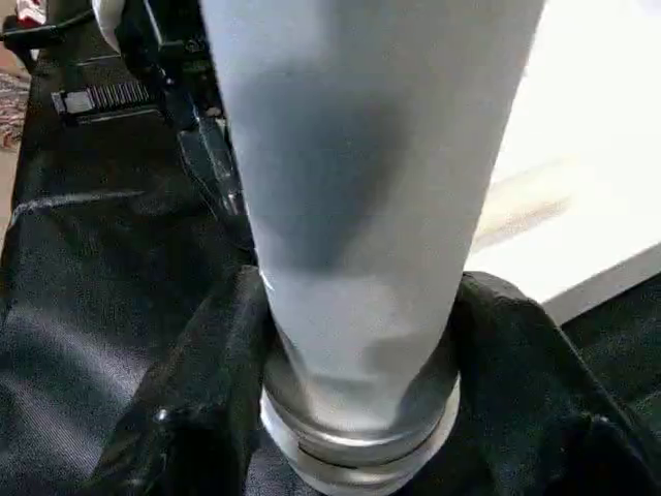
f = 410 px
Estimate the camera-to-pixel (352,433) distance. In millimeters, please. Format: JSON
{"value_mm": 89}
